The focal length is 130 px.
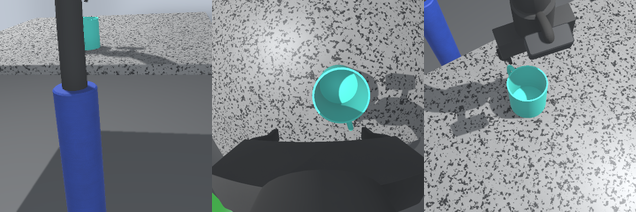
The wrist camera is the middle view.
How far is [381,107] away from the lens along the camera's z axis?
0.29 m

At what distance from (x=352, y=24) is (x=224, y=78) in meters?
0.36

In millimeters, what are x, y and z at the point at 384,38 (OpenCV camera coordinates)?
(145, -146, 231)

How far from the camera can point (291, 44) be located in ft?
0.84

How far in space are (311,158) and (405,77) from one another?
0.964 ft

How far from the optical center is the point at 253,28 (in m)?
0.25

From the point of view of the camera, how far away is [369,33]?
0.23 m

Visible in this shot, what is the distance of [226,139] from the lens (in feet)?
1.26

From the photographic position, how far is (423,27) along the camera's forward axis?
0.20 m

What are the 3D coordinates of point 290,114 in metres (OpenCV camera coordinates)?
(-0.066, 0.020, 0.316)

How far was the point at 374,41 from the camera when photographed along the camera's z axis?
9.30 inches

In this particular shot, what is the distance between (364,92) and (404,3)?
249mm

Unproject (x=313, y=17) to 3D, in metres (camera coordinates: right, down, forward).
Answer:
(-0.011, -0.188, 0.232)

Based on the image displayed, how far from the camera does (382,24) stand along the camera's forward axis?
0.720 feet

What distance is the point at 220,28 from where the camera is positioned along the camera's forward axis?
0.25 meters
